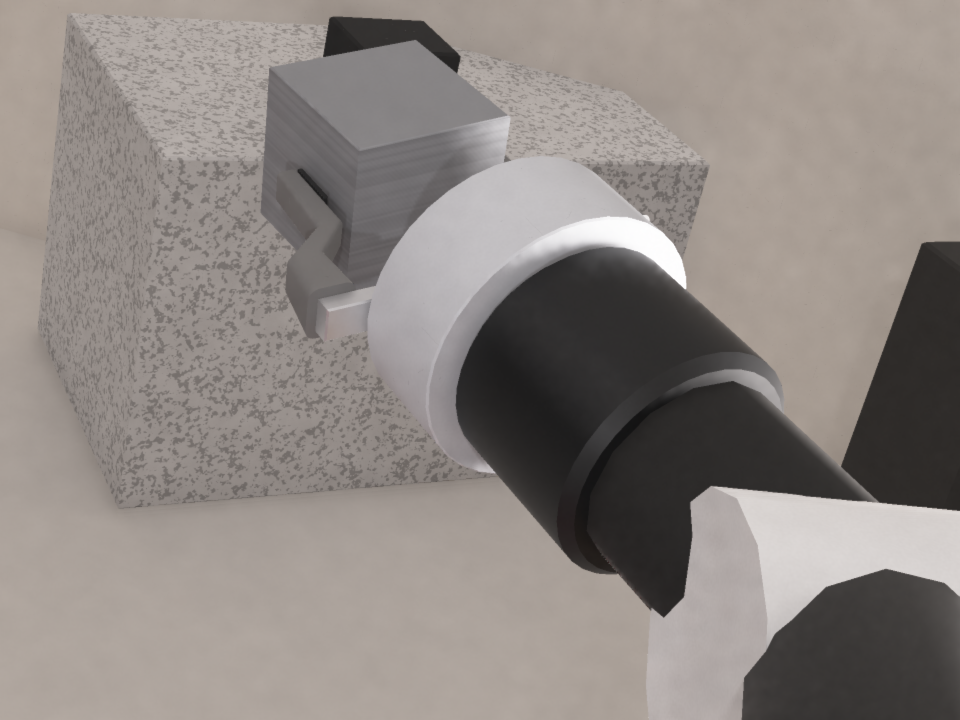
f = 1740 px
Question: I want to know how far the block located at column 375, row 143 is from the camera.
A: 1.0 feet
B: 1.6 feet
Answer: B

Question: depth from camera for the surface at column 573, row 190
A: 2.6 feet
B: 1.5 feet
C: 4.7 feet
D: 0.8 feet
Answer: B

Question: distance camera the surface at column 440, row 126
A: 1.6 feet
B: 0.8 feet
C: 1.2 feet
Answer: A

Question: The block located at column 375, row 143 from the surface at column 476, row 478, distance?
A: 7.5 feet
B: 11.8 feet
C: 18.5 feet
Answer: A

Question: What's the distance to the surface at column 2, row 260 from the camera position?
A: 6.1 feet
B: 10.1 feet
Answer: B

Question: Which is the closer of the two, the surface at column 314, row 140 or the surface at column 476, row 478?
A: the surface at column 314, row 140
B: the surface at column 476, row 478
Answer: A

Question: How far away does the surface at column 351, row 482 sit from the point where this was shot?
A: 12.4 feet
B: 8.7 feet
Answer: B

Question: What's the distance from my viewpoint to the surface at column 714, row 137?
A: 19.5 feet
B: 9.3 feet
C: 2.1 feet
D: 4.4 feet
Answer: B

